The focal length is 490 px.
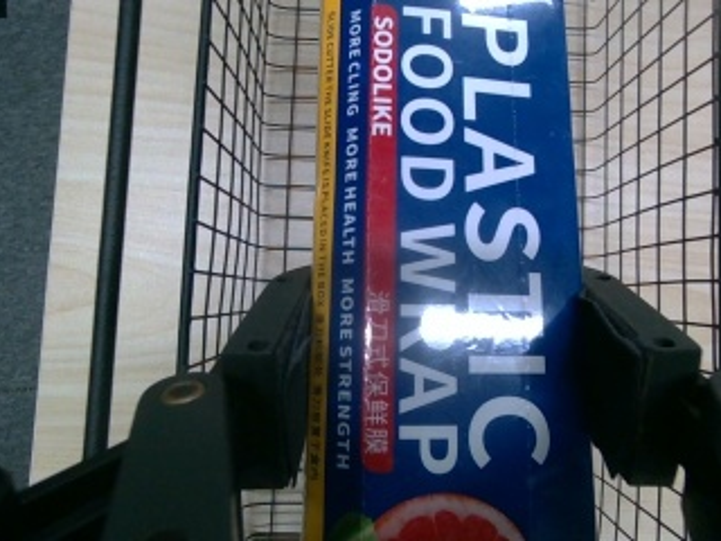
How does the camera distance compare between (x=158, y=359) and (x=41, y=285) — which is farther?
(x=41, y=285)

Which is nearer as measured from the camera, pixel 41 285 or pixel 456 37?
pixel 456 37

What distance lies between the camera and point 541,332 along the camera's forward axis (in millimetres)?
75

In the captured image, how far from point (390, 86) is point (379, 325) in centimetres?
4.0

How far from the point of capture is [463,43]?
8.4 centimetres

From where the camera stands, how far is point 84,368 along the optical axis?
0.668ft

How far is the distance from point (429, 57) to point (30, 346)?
37.15 inches

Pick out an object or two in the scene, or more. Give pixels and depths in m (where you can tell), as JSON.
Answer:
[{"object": "wire basket", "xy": [647, 136]}, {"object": "long blue plastic-wrap box", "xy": [456, 271], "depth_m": 0.076}]

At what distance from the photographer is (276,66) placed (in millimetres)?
209

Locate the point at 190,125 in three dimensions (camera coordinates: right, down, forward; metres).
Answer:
(-0.071, -0.061, 0.210)

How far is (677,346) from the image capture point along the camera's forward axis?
0.062 m

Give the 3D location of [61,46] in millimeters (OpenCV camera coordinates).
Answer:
(-508, -383, 859)

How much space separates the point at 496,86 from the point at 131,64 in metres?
0.072

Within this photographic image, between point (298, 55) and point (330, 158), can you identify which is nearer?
point (330, 158)

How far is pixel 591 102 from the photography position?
210 mm

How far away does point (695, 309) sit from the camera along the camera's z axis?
0.667ft

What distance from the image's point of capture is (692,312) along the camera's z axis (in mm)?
203

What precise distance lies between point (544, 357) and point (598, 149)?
0.168 meters
